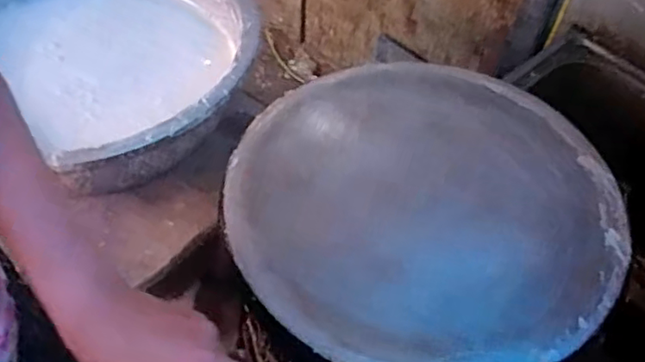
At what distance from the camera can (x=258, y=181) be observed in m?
0.616

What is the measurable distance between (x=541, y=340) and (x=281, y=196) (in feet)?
0.855

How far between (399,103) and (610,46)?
63.4 centimetres

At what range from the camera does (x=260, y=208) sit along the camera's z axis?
1.937ft

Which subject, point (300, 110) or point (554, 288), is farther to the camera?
point (300, 110)

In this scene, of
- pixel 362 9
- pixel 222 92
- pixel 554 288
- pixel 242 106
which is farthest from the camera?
pixel 362 9

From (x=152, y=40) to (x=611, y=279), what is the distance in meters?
0.770

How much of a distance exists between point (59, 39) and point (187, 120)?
1.113 feet

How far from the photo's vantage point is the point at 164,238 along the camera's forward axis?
882 millimetres

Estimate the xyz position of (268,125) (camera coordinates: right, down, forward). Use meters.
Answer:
(-0.056, -0.058, 0.664)

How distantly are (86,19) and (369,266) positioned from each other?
0.723 m

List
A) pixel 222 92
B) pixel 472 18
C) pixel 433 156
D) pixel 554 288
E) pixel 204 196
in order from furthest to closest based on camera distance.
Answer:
1. pixel 472 18
2. pixel 204 196
3. pixel 222 92
4. pixel 433 156
5. pixel 554 288

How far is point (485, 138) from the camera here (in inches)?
24.98

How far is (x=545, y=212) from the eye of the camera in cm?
57.8

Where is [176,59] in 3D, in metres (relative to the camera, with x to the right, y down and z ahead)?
(-0.227, -0.190, 0.994)

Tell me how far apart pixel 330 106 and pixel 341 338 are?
0.263 m

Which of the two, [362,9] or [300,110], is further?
[362,9]

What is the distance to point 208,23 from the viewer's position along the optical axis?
1.041m

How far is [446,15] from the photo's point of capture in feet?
4.814

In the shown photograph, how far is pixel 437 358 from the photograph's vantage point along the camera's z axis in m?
0.510

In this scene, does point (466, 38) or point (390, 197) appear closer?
point (390, 197)

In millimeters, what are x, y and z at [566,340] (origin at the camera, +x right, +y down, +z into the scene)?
(204, 133, 529)

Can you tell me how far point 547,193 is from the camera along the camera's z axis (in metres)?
0.591
